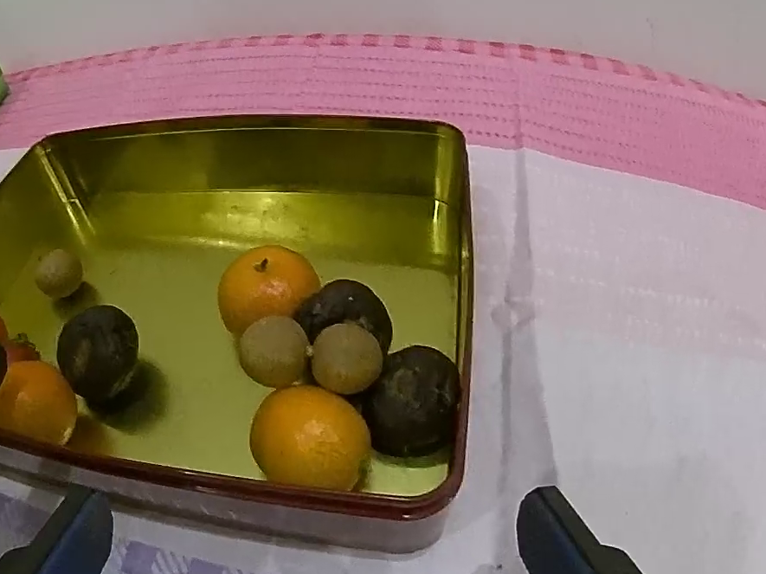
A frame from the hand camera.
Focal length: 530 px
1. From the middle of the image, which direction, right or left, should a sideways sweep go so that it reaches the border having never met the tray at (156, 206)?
Right.
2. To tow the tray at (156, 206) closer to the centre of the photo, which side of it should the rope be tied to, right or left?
Right.
